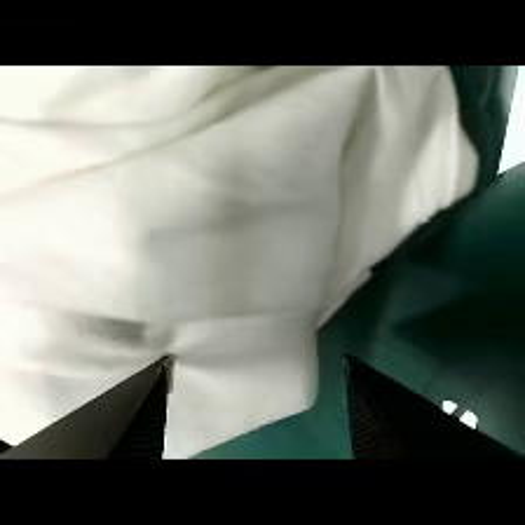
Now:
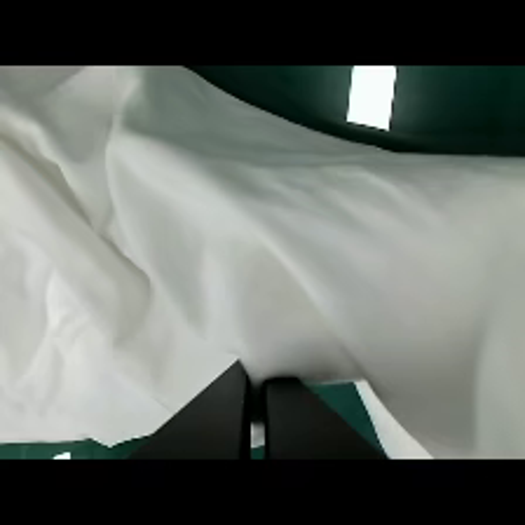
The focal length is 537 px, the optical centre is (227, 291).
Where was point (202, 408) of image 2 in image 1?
on the gripper
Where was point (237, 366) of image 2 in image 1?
on the gripper
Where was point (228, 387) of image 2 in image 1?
on the gripper
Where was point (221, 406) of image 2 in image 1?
on the gripper
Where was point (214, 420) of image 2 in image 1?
on the gripper
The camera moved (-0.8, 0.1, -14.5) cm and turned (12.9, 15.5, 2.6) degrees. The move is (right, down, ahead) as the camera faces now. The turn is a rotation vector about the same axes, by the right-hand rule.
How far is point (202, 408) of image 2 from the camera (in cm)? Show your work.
Same point in image 1: it moves with the camera, so can't triangulate
Estimated depth ≈ 12.6 cm
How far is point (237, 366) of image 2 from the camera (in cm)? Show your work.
Same point in image 1: it moves with the camera, so can't triangulate
Estimated depth ≈ 15.4 cm
